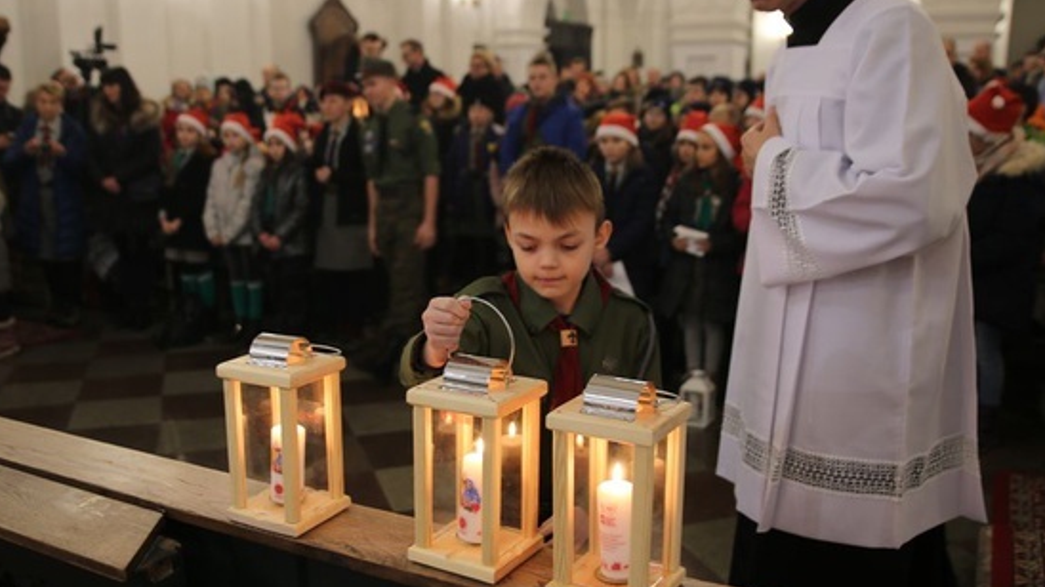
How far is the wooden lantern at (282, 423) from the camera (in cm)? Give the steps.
Endpoints: (282, 335), (287, 535)
Real size ≈ 35.4 cm
Apparent size = √((287 − 282)² + (535 − 335)²) = 200 px
Focal length ≈ 960 px
Distance = focal length × real size ÷ apparent size = 960 × 35.4 ÷ 200 = 169.9 cm
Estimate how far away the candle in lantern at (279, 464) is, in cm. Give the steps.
Endpoints: (280, 424), (278, 506)
Real size ≈ 14.4 cm
Apparent size = √((280 − 278)² + (506 − 424)²) = 82 px
Distance = focal length × real size ÷ apparent size = 960 × 14.4 ÷ 82 = 168.6 cm
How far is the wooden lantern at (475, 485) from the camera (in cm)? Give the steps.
Endpoints: (477, 358), (472, 581)
Real size ≈ 34.2 cm
Apparent size = √((477 − 472)² + (581 − 358)²) = 223 px
Distance = focal length × real size ÷ apparent size = 960 × 34.2 ÷ 223 = 147.2 cm
